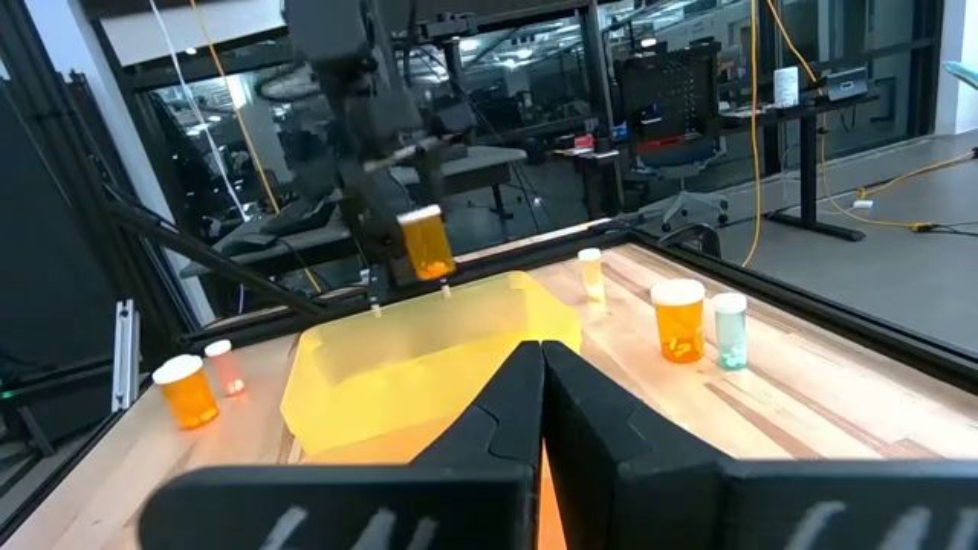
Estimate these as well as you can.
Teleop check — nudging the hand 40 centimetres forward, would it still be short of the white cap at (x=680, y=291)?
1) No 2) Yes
1) No
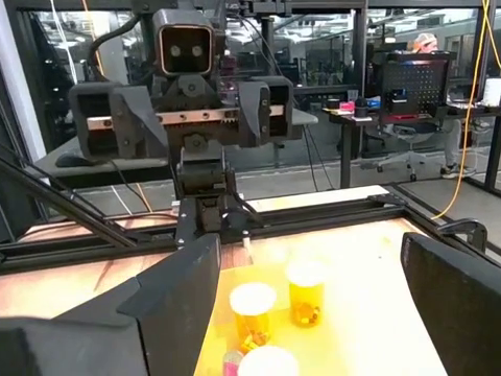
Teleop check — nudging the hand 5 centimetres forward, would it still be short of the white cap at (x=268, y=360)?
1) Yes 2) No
1) Yes
